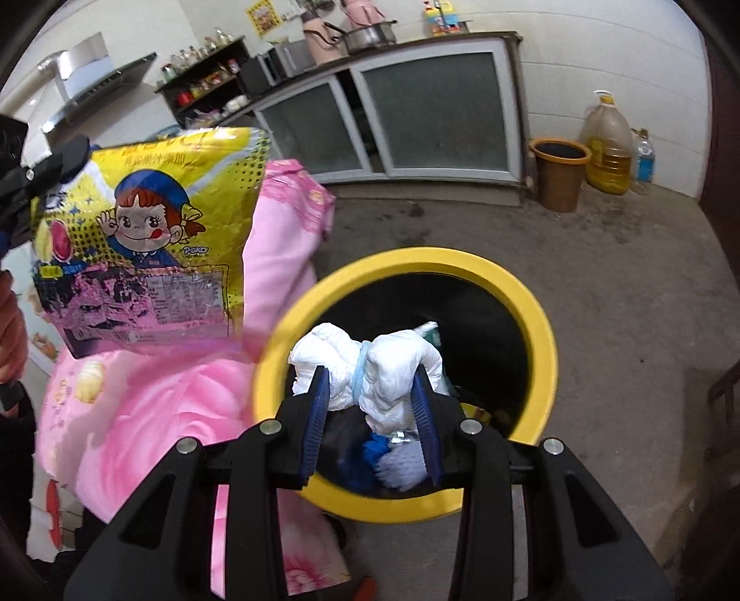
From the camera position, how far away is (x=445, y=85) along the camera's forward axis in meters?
0.789

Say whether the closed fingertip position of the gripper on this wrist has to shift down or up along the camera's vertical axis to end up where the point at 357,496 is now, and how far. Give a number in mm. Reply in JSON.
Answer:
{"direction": "down", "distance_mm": 100}

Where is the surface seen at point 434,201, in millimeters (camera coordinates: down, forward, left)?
(-470, 1267, -308)

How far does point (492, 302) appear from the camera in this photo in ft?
0.858

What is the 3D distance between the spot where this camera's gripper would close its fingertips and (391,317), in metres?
0.236

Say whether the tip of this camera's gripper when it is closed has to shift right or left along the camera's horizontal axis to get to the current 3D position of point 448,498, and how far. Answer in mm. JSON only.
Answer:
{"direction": "right", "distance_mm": 49}

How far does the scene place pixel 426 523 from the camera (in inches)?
18.96

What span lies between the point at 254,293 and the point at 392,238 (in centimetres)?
91.4

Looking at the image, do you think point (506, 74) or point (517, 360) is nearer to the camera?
point (517, 360)

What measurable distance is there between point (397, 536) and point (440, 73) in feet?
4.556

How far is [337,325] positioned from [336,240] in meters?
1.008

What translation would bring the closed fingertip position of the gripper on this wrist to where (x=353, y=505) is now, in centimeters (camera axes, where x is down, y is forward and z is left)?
(10.4, 2.8, 1.2)

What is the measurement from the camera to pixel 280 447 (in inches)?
2.79

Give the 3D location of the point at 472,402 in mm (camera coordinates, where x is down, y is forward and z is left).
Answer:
(154, 390, -155)

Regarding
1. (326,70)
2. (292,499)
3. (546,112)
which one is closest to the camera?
(292,499)

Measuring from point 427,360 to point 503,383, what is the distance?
0.203 meters

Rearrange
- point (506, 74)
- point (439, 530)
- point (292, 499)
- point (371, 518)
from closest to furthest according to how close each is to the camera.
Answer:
point (371, 518), point (292, 499), point (439, 530), point (506, 74)

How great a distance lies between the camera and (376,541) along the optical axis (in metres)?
0.477

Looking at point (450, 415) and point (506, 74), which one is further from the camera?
point (506, 74)

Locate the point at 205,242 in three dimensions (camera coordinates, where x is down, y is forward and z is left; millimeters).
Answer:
(-29, 125, 84)

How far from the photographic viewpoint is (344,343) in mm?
133

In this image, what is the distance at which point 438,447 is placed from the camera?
0.238 feet

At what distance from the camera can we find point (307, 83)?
1013 millimetres

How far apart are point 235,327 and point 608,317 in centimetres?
91.6

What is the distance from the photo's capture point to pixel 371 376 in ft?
0.387

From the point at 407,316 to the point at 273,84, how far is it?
5.473ft

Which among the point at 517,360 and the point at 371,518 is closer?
the point at 371,518
